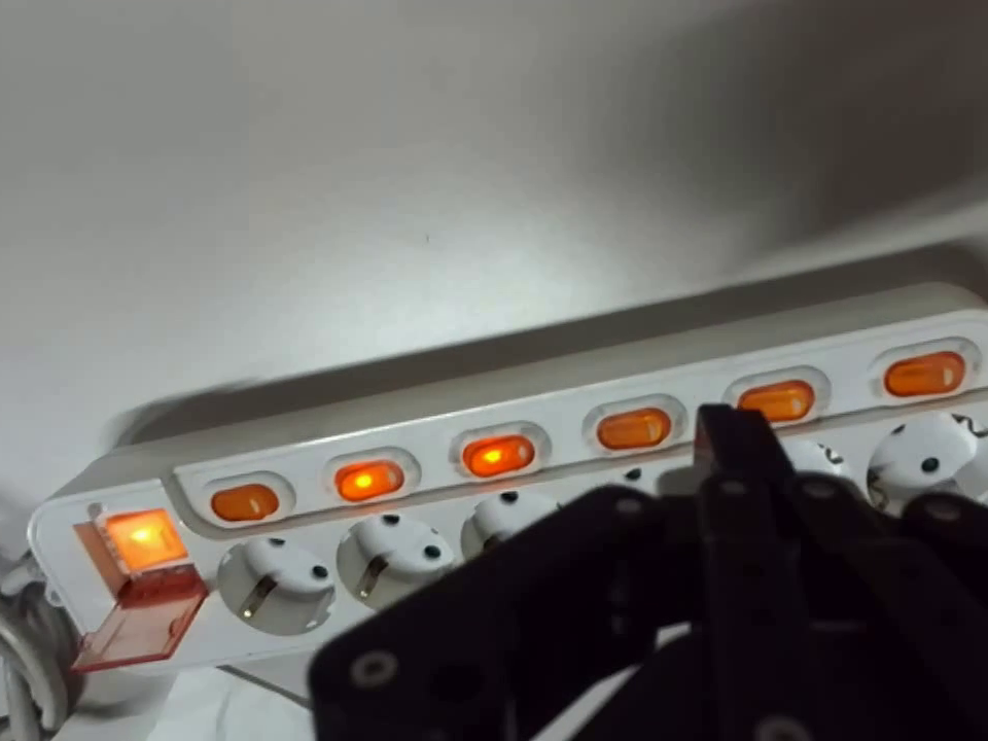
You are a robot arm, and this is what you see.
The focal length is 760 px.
> I'm wondering whether the lit main switch at <144, 540> is less wide than 4 cm. Reply YES or NO.
YES
> Camera distance of the lit main switch at <144, 540>?
24.8 cm
